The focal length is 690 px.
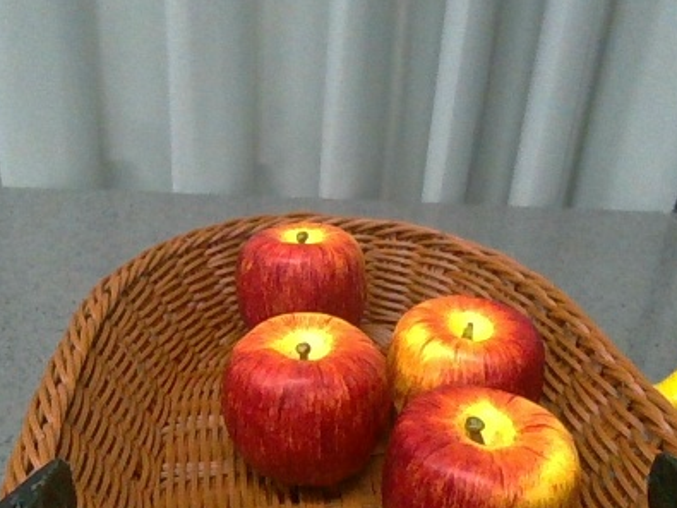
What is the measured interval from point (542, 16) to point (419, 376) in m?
0.446

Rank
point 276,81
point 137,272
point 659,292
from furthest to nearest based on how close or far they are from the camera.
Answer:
point 276,81 → point 659,292 → point 137,272

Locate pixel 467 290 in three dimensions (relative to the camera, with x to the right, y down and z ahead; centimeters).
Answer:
(7.2, 2.1, 39.0)

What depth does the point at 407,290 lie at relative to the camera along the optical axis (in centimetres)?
41.1

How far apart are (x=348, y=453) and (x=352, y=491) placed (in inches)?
1.29

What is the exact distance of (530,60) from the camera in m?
0.643

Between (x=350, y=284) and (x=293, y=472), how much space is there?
11.5 cm

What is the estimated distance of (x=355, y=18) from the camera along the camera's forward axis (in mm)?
602

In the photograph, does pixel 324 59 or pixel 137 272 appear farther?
pixel 324 59

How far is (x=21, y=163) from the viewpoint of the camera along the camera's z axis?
2.109 feet

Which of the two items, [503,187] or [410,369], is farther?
[503,187]

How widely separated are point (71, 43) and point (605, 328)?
50.2 centimetres

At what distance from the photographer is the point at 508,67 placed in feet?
2.136

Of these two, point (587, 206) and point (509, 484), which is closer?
point (509, 484)

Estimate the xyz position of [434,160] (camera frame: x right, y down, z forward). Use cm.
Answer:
(8.9, -8.6, 66.5)

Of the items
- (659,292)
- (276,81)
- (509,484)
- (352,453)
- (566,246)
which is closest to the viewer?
(509,484)

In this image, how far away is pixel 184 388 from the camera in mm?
349

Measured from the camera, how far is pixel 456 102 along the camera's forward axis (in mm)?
635

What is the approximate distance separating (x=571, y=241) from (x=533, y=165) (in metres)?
0.094

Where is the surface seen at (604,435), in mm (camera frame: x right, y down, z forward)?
(107, 73, 277)

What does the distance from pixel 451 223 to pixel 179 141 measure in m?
0.260

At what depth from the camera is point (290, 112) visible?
2.171 feet

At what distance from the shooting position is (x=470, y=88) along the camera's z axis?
635 millimetres
